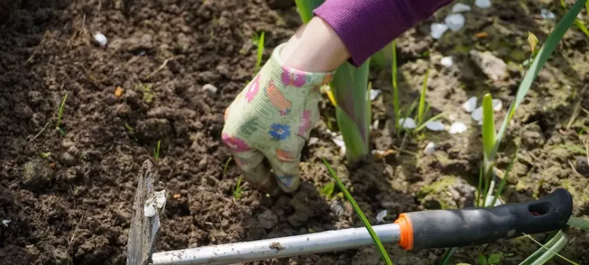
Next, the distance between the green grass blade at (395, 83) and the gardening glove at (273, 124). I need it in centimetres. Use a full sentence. distance from the green grass blade at (395, 83) to the gardening glove at (273, 124) is roughly 14.9 centimetres
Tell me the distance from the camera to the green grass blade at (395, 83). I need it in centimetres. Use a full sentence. The depth at the green grass blade at (395, 83) is 89.8 centimetres.
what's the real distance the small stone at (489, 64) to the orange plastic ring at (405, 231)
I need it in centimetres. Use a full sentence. The segment joining the small stone at (489, 64) and the orange plastic ring at (405, 231) has a length of 28.1 centimetres.
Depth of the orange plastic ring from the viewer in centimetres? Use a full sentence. In camera coordinates, the orange plastic ring has a depth of 79.1 centimetres.
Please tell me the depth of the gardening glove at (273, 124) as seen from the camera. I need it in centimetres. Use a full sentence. Measured from the camera, the gardening glove at (273, 124) is 81.7 centimetres away.
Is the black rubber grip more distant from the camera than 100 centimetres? no
